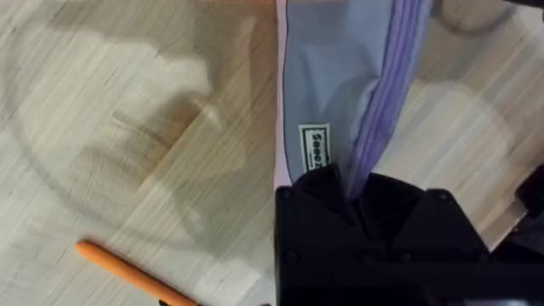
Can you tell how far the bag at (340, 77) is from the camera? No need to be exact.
The bag at (340, 77) lies at roughly 18 centimetres from the camera.

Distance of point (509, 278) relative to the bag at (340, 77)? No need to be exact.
The 3D distance between the bag at (340, 77) and point (509, 278) comes to 12 centimetres.

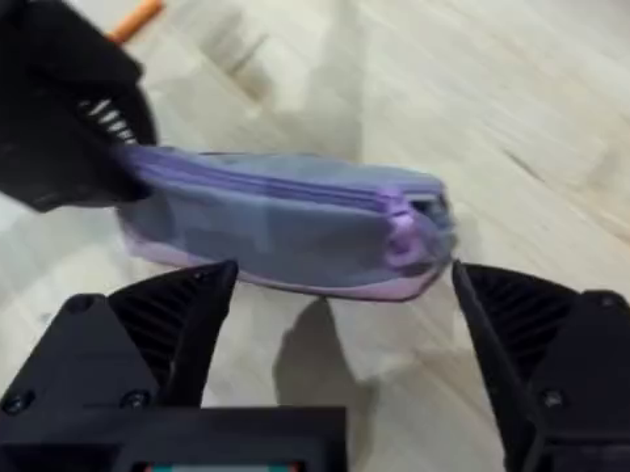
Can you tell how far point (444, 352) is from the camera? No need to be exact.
Point (444, 352) lies at roughly 30 centimetres from the camera.

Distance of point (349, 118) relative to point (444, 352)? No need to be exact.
The 3D distance between point (444, 352) and point (349, 118) comes to 17 centimetres.

